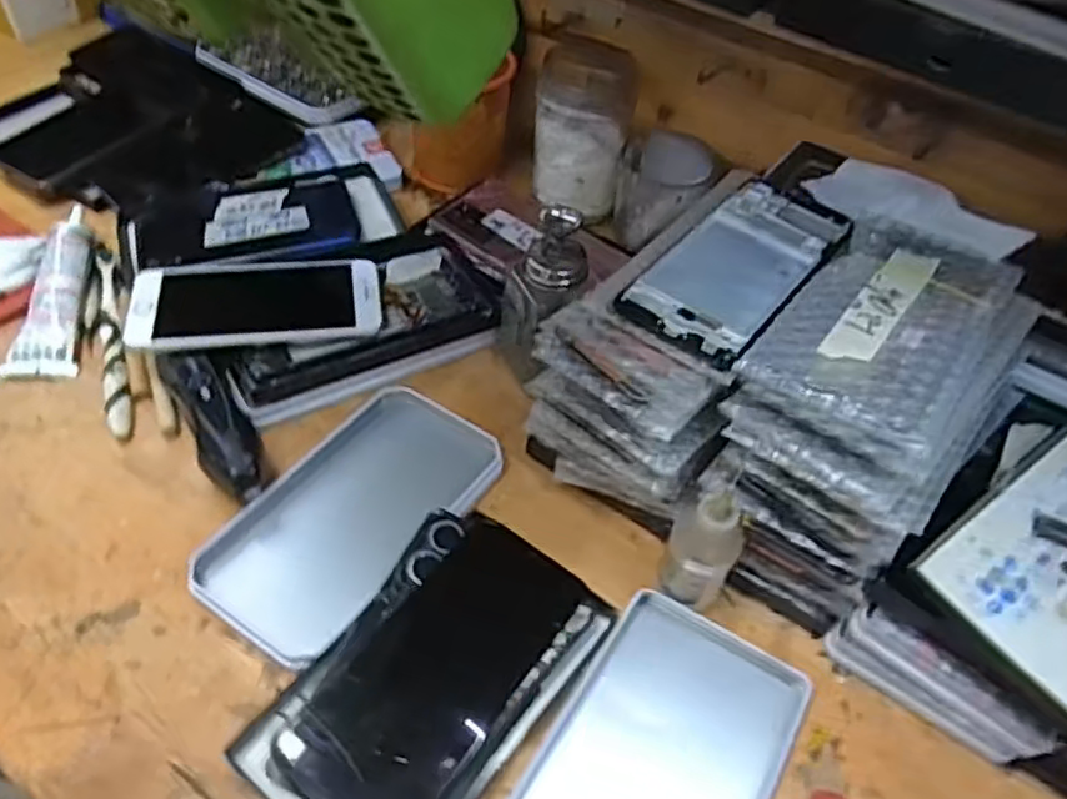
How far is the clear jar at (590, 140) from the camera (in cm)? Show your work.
Opposite edges: (598, 40), (561, 206)
True size: about 13.5 cm
Apparent size = sqrt((598 - 561)^2 + (206 - 40)^2) = 170 px
Focal length: about 830 px
Distance = focal length * true size / apparent size = 830 * 13.5 / 170 = 65.9 cm
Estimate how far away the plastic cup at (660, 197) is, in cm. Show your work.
Opposite edges: (616, 240), (715, 152)
True size: about 10.1 cm
Apparent size = sqrt((715 - 616)^2 + (240 - 152)^2) = 132 px
Distance = focal length * true size / apparent size = 830 * 10.1 / 132 = 63.5 cm
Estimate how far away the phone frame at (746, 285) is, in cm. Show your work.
Opposite edges: (804, 194), (668, 342)
True size: about 11.1 cm
Apparent size = sqrt((804 - 668)^2 + (342 - 194)^2) = 201 px
Distance = focal length * true size / apparent size = 830 * 11.1 / 201 = 45.8 cm
